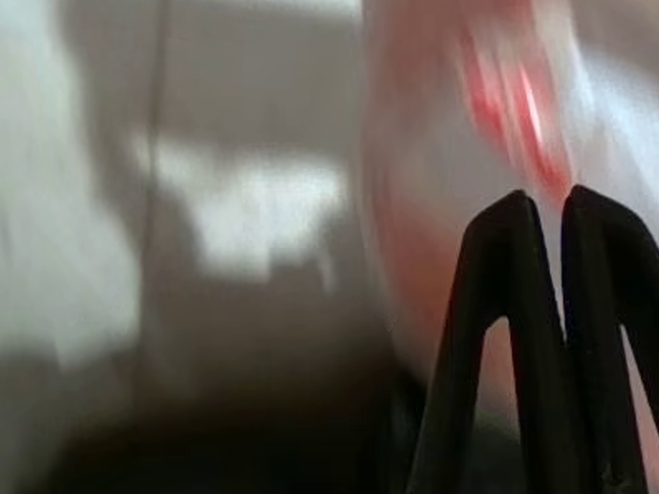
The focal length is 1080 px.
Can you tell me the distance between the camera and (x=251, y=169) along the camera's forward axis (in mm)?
500

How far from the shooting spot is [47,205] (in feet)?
1.709

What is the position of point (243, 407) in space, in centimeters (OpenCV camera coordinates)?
(-4.8, 9.4, 63.1)

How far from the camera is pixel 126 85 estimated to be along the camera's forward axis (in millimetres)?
466

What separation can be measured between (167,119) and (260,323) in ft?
0.469

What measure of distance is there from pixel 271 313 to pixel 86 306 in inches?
3.74

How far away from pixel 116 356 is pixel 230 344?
0.063 meters

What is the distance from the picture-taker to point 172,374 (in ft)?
2.016

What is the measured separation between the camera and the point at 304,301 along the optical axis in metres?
0.568

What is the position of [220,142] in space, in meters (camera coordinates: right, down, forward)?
(-0.047, -0.046, 0.488)

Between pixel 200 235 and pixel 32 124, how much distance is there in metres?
0.095

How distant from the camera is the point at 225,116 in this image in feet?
1.563

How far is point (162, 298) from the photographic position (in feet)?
1.862

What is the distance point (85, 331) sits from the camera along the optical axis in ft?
1.933

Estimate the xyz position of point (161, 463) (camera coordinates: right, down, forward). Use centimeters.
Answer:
(-8.8, 11.6, 58.2)

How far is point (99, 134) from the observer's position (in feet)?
1.596
